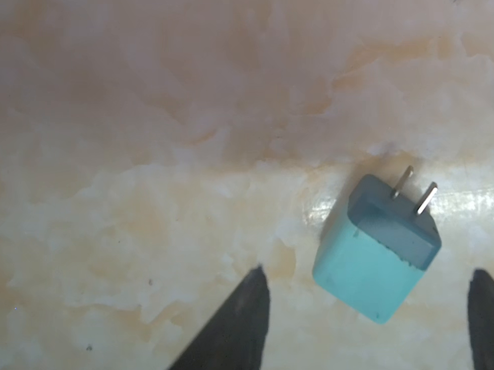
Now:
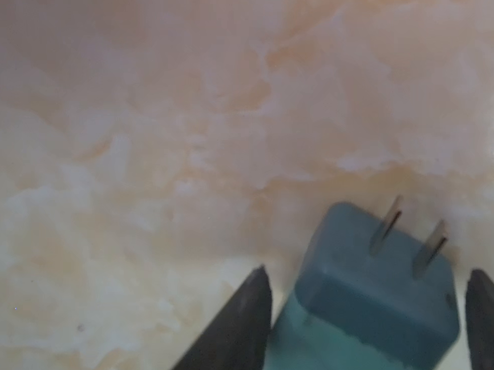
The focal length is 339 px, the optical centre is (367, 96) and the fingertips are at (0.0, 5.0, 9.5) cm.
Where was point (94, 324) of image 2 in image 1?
[162, 279]
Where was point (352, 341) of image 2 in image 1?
[380, 247]
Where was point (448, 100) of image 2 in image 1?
[434, 113]
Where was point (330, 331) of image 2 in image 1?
[368, 241]
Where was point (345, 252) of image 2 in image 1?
[376, 195]
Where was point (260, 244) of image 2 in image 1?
[308, 207]
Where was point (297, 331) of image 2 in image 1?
[348, 242]
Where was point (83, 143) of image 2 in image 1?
[194, 132]
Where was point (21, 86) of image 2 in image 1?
[160, 91]
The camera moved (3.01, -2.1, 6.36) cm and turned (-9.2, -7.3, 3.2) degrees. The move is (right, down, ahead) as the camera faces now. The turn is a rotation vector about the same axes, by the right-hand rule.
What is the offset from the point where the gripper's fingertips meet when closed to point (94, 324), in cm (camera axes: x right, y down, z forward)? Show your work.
In image 1: (162, 279)
Lens distortion: small
Corrected for the turn = (162, 279) rotated by (9.2, 7.3, -3.2) degrees = (236, 214)
Shift in x = 236 − 94 = 142 px
Pixels from centre = 236 − 367 = -131 px
Depth = (focal length × move right − pixels from centre × move ahead) ÷ shift = (339 × 3.01 − (-131) × 6.36) ÷ 142 = (1020.39 − (-833.16)) ÷ 142 = 1853.55 ÷ 142 = 13.1 cm
Right of the camera ≈ -10.6 cm
Down from the camera ≈ 8.3 cm
From the fingertips = (right, down, depth) − fingertips = (-10.6, 8.3, 13.1) − (0.0, 5.0, 9.5) = (-10.6, 3.3, 3.6) cm
Would the fingertips close on that exact spot? no
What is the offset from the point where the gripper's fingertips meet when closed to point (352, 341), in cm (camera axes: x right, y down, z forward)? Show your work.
In image 1: (380, 247)
Lens distortion: small
Corrected for the turn = (380, 247) rotated by (9.2, 7.3, -3.2) degrees = (428, 185)
Shift in y = 185 − 341 = -156 px
Pixels from centre = 185 − 96 = 89 px
Depth = (focal length × move down − pixels from centre × move ahead) ÷ shift = (339 × (-2.1) − 89 × 6.36) ÷ (-156) = (-711.9 − 566.04) ÷ (-156) = -1277.94 ÷ (-156) = 8.2 cm
Right of the camera ≈ -0.3 cm
Down from the camera ≈ 5.6 cm
From the fingertips = (right, down, depth) − fingertips = (-0.3, 5.6, 8.2) − (0.0, 5.0, 9.5) = (-0.3, 0.6, -1.3) cm
Would the fingertips close on that exact spot? yes
